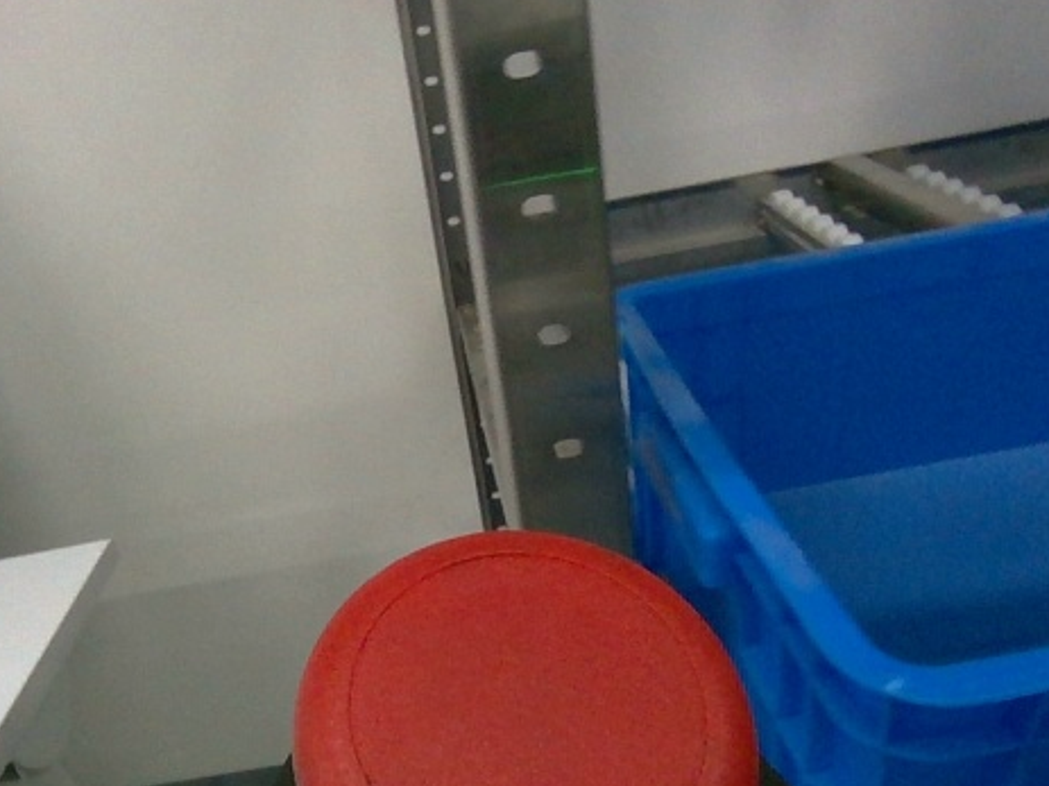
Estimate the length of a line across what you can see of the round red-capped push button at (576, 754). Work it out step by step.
True size ≈ 3.4 cm
Edge pixels: (295, 754), (755, 754)
Apparent size = 755 − 295 = 460 px
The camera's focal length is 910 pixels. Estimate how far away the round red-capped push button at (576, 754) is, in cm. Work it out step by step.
Depth = focal length × true size ÷ apparent size = 910 × 3.4 ÷ 460 = 6.7 cm
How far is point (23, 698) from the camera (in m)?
0.702
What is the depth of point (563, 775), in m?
0.065
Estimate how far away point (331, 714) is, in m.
0.069
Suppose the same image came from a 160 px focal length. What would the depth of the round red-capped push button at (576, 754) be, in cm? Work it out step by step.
Depth = focal length × true size ÷ apparent size = 160 × 3.4 ÷ 460 = 1.2 cm
